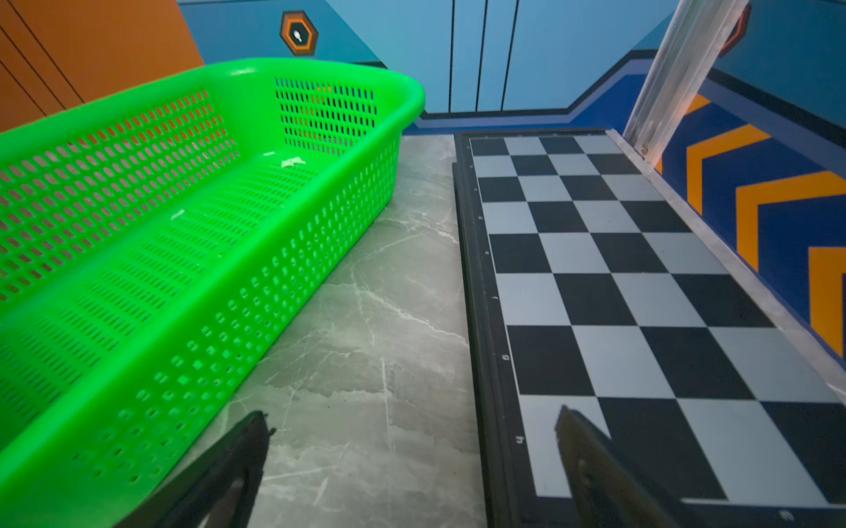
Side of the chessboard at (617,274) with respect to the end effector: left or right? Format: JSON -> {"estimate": "right"}
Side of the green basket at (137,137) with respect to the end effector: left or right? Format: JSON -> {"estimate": "left"}
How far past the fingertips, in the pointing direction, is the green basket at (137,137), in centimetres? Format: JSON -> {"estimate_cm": 23.5}
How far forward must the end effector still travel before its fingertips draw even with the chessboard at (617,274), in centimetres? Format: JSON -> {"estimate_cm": 10.2}
